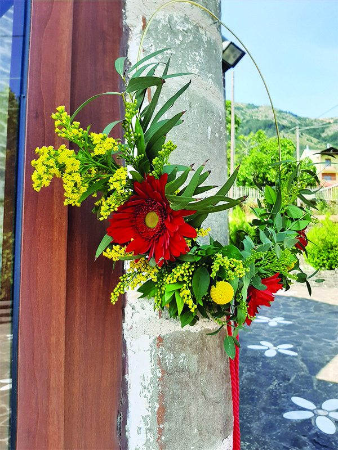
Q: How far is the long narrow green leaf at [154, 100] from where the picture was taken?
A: approx. 21.0 in
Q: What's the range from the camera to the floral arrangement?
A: approx. 20.6 in
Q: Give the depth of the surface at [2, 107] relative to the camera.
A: approx. 23.1 in
